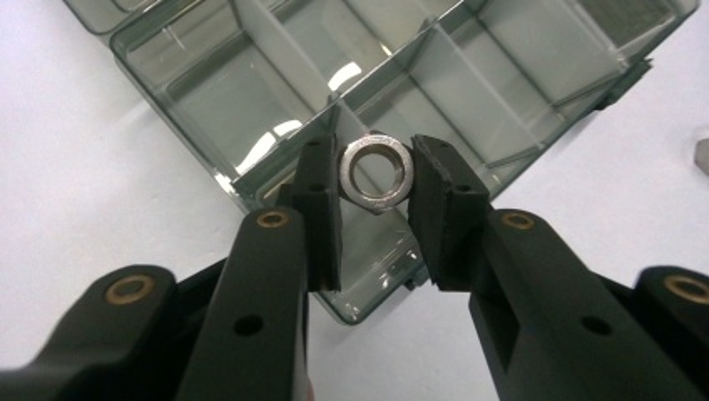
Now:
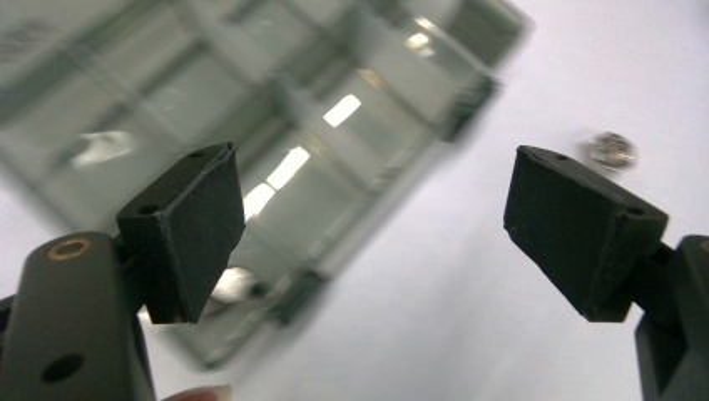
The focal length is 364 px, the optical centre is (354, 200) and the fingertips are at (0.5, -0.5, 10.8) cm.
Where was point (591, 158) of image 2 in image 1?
[696, 158]
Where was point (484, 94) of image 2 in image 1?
[630, 75]
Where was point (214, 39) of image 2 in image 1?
out of view
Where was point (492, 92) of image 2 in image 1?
[638, 74]
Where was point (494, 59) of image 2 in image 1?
[633, 38]
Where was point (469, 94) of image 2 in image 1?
[623, 74]
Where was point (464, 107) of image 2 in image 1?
[613, 87]
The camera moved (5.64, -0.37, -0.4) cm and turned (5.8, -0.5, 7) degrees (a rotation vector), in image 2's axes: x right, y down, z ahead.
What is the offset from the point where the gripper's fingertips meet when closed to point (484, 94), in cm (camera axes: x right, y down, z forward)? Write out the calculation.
Match in image 1: (630, 75)
Lens distortion: small
Without the rotation = (630, 75) rotated by (-5.8, 0.5, -7) degrees = (611, 83)
Shift in x = 611 - 484 = 127 px
Pixels from centre = 611 - 354 = 257 px
Depth = (focal length * move right - pixels from centre * move ahead) / shift = (364 * 5.64 - 257 * (-0.4)) / 127 = (2052.96 - (-102.8)) / 127 = 2155.76 / 127 = 17.0 cm
Right of the camera = (x - centre x) * depth / focal length = (484 - 354) * 17.0 / 364 = 6.1 cm
Down from the camera = (y - centre y) * depth / focal length = (94 - 200) * 17.0 / 364 = -5.0 cm
From the fingertips = (right, down, depth) - fingertips = (6.1, -5.0, 17.0) - (0.5, -0.5, 10.8) = (5.6, -4.5, 6.2) cm
Between the fingers? no
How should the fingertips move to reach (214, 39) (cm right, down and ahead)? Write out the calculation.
Match in image 1: out of view, so can't triangulate
Depth by eye ≈ 18.2 cm
Right of the camera ≈ -7.0 cm
Down from the camera ≈ -8.2 cm
From the fingertips = (right, down, depth) - fingertips = (-7.0, -8.2, 18.2) - (0.5, -0.5, 10.8) = (-7.5, -7.7, 7.4) cm
Between the fingers? no
